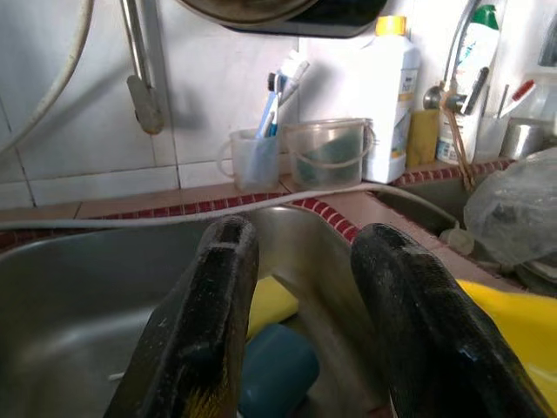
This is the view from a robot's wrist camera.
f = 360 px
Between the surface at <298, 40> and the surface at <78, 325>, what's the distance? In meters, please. roughly 0.472 m
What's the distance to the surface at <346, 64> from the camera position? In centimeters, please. roughly 53.5 cm
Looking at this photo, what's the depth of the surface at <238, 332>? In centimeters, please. roughly 6.9 cm
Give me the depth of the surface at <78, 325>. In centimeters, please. roughly 42.6 cm
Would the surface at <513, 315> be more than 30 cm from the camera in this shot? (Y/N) N
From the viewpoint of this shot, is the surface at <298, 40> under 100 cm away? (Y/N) Y
